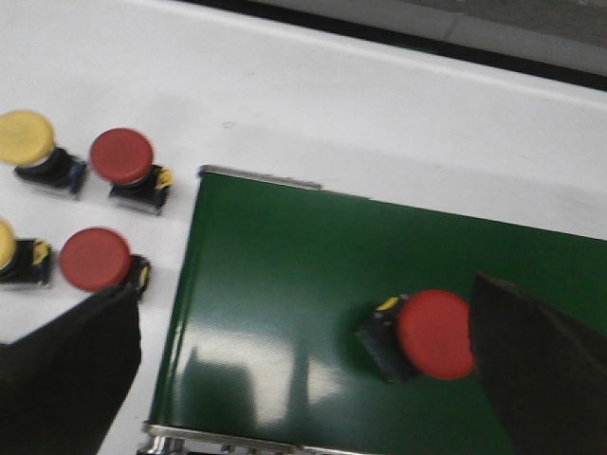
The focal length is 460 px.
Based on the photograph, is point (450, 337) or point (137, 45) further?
point (137, 45)

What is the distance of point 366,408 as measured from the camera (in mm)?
259

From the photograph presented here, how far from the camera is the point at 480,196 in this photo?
1.280 ft

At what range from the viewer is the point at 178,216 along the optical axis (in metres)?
0.348

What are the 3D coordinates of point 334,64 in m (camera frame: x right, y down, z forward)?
(0.027, -0.127, 0.419)

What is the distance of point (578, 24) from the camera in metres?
0.377

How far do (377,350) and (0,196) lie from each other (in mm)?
285

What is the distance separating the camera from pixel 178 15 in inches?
16.30

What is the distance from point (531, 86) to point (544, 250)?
0.203m

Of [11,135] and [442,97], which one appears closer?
[11,135]

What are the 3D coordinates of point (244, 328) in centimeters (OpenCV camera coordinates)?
(-3.4, 7.0, 26.6)

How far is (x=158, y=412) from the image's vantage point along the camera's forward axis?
0.245 m

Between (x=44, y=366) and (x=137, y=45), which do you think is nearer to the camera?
(x=44, y=366)

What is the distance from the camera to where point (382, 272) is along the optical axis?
0.943ft

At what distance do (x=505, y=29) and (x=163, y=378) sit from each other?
381 mm

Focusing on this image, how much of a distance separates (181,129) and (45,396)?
325mm

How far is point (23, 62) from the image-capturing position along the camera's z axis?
0.378 metres

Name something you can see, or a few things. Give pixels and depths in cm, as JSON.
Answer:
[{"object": "green belt", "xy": [285, 284], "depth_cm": 27.7}, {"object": "red button", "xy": [432, 334], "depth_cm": 22.0}]
